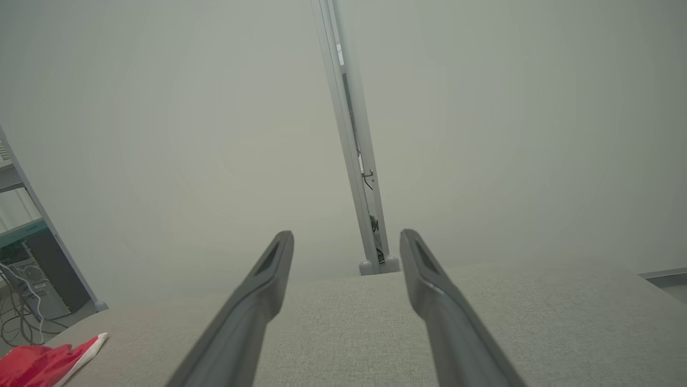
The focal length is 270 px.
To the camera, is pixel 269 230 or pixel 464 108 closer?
pixel 464 108

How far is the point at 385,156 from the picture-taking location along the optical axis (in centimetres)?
65.5

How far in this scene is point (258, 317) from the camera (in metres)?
0.07

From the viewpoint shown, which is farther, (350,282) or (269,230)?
(269,230)

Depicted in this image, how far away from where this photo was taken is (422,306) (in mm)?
82

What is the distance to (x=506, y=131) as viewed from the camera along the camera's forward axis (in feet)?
1.96

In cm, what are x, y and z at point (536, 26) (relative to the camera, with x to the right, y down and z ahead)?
(39.6, -38.7, 52.1)

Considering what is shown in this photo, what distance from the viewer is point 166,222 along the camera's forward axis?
2.499 feet

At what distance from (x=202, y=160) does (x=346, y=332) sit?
59.4cm

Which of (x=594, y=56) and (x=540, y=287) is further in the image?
(x=594, y=56)

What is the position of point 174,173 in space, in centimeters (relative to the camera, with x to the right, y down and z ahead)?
(-45.3, -11.2, 70.7)

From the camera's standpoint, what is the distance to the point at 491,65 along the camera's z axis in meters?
0.56

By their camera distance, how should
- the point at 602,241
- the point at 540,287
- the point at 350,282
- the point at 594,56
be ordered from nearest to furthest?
the point at 540,287 → the point at 350,282 → the point at 594,56 → the point at 602,241

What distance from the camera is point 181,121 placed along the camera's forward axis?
0.66m

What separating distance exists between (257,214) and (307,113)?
0.994ft

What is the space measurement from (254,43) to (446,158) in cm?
51.4

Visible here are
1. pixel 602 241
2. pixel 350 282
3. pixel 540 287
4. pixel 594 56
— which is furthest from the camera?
pixel 602 241

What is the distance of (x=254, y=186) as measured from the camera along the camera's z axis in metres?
0.70

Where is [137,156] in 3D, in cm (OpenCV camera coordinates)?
(-55.1, -15.8, 69.6)

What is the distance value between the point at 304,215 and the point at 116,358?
465mm

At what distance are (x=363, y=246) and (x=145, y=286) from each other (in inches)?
28.44

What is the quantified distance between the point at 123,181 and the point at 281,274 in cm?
87.8

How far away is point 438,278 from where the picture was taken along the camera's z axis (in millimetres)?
80
